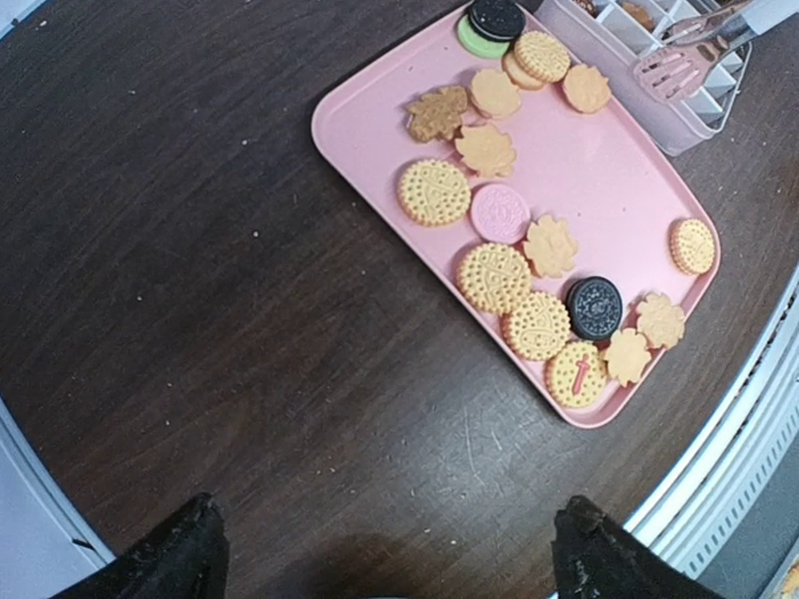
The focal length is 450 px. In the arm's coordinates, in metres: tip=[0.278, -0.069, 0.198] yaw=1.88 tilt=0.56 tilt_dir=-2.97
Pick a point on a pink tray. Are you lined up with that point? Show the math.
Pink tray: at (593, 170)
Spot straight below the gripper: (364, 413)
Error right in the image: about 0.176 m
Error up in the image: about 0.178 m
Image right, in the arm's axes = (cos(yaw), sin(yaw)) = (cos(1.88), sin(1.88)) = (-0.304, 0.953)
Image up, in the arm's axes = (-sin(yaw), cos(yaw)) = (-0.953, -0.304)
Move = error right * image right + error up * image up = 0.176 * (-0.304, 0.953) + 0.178 * (-0.953, -0.304) = (-0.223, 0.114) m
New position = tip + move = (0.278, -0.069) + (-0.223, 0.114) = (0.055, 0.045) m
Length of the move = sqrt((-0.223)^2 + 0.114^2) = 0.250 m
Lined up (within 0.02 m)? 0.250 >= 0.02, so no
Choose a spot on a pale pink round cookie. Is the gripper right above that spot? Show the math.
Pale pink round cookie: at (499, 214)
Spot straight below the gripper: (364, 413)
Error right in the image: about 0.091 m
Error up in the image: about 0.134 m
Image right, in the arm's axes = (cos(yaw), sin(yaw)) = (cos(1.88), sin(1.88)) = (-0.304, 0.953)
Image up, in the arm's axes = (-sin(yaw), cos(yaw)) = (-0.953, -0.304)
Move = error right * image right + error up * image up = 0.091 * (-0.304, 0.953) + 0.134 * (-0.953, -0.304) = (-0.155, 0.046) m
New position = tip + move = (0.278, -0.069) + (-0.155, 0.046) = (0.123, -0.023) m
Length of the move = sqrt((-0.155)^2 + 0.046^2) = 0.162 m
Lined up (within 0.02 m)? 0.162 >= 0.02, so no
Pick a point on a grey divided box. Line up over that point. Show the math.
Grey divided box: at (608, 40)
Spot straight below the gripper: (364, 413)
Error right in the image: about 0.181 m
Error up in the image: about 0.272 m
Image right, in the arm's axes = (cos(yaw), sin(yaw)) = (cos(1.88), sin(1.88)) = (-0.304, 0.953)
Image up, in the arm's axes = (-sin(yaw), cos(yaw)) = (-0.953, -0.304)
Move = error right * image right + error up * image up = 0.181 * (-0.304, 0.953) + 0.272 * (-0.953, -0.304) = (-0.314, 0.090) m
New position = tip + move = (0.278, -0.069) + (-0.314, 0.090) = (-0.036, 0.021) m
Length of the move = sqrt((-0.314)^2 + 0.090^2) = 0.327 m
Already lined up (within 0.02 m)? 0.327 >= 0.02, so no
